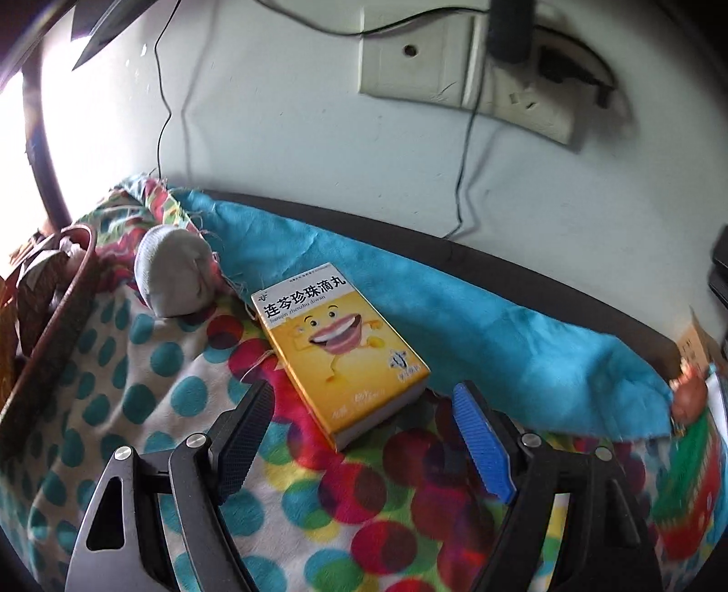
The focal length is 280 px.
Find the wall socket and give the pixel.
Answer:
[422, 59]

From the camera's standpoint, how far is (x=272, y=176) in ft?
0.900

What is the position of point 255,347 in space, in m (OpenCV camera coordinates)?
(-0.063, 0.022, 0.154)

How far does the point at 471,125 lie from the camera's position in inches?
6.66

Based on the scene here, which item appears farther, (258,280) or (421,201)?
(421,201)

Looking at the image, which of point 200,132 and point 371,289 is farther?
point 200,132

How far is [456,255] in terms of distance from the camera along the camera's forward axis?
229 mm

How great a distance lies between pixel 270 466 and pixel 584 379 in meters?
0.177

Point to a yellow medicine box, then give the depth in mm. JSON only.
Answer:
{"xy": [341, 355], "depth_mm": 119}

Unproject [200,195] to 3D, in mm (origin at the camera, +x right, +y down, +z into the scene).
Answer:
(-177, -123, 250)

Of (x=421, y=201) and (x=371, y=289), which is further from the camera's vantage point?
(x=421, y=201)

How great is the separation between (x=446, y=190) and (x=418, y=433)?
19.0 centimetres

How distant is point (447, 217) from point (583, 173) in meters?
0.130

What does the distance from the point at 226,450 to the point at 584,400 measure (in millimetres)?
176

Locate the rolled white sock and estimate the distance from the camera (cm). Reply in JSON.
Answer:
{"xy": [175, 278], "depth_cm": 14.5}

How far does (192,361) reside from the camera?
143mm

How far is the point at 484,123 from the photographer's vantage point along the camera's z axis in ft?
0.535

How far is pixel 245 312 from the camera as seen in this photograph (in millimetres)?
171

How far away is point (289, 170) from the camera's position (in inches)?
10.32

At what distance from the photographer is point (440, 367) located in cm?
14.8
